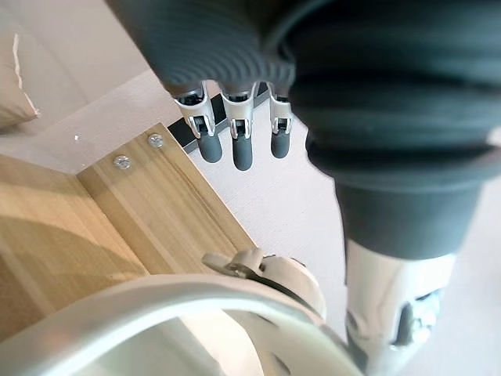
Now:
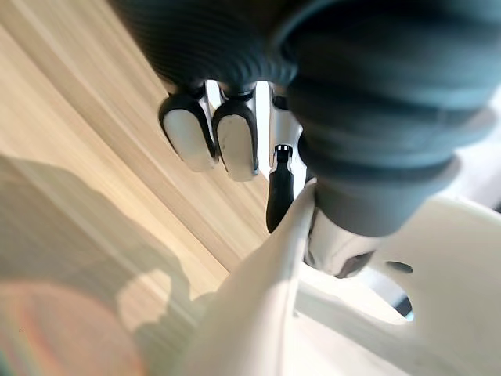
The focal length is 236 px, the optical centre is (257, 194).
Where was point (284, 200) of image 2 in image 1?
moved
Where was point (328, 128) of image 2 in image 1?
on the gripper
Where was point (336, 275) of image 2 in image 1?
on the gripper
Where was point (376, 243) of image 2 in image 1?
on the gripper
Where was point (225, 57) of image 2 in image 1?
on the gripper
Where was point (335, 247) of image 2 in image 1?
on the gripper
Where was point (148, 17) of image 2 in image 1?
on the gripper
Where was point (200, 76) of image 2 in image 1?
on the gripper
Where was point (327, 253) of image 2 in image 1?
on the gripper
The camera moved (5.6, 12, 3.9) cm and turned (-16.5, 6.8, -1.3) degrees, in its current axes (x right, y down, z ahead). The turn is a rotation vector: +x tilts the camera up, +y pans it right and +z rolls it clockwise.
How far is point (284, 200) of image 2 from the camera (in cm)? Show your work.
Same point in image 1: it moved, so can't triangulate
Depth by eye ~ 11.3 cm
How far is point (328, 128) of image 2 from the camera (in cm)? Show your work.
Same point in image 1: it moves with the camera, so can't triangulate
Depth by eye ~ 5.5 cm
